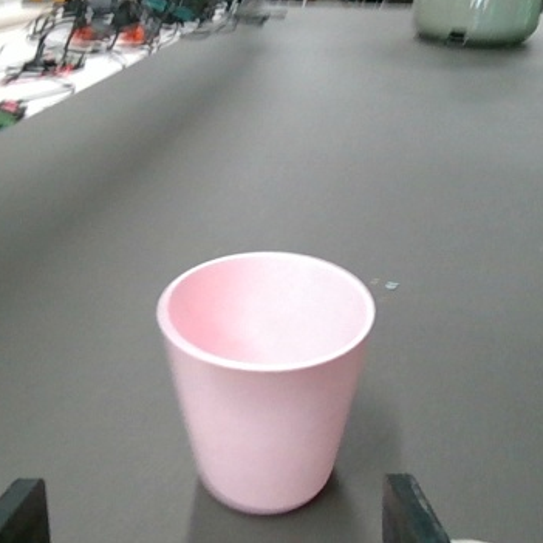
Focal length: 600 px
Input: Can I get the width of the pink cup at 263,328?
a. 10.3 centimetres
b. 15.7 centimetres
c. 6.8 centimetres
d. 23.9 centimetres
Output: c. 6.8 centimetres
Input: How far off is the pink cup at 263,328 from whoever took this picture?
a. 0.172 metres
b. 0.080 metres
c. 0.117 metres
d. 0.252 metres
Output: d. 0.252 metres
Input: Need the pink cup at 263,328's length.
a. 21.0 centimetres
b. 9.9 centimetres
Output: b. 9.9 centimetres
